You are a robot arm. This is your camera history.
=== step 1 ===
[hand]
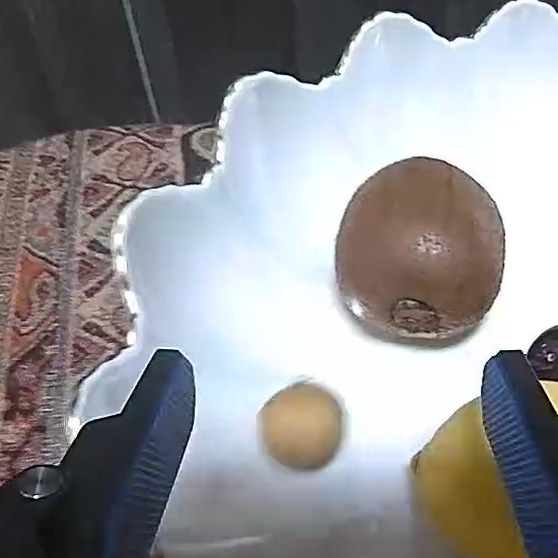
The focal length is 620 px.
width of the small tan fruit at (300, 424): 26 mm
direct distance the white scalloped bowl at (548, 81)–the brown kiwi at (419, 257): 109 mm
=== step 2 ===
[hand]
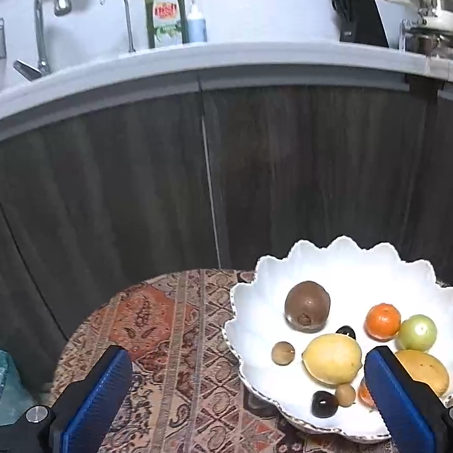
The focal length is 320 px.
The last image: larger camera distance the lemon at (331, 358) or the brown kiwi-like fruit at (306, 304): the brown kiwi-like fruit
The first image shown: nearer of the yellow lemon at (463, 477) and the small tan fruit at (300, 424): the yellow lemon
